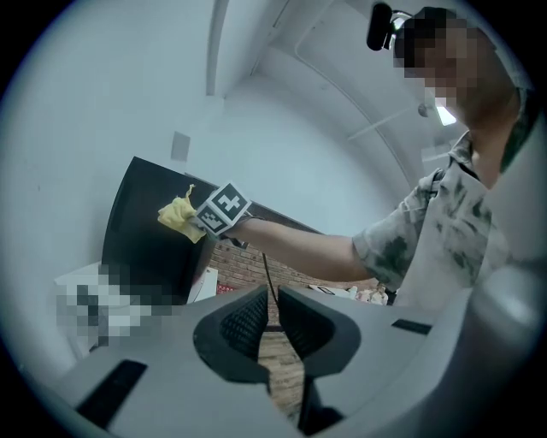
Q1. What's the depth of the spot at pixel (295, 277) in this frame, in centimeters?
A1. 149.8

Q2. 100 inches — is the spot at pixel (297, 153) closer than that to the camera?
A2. Yep.

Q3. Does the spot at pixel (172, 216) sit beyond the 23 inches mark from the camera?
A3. Nope.

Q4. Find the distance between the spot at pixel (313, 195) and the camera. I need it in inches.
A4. 56.3

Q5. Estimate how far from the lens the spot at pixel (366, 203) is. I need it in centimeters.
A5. 188.2

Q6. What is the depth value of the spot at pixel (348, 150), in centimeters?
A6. 171.9

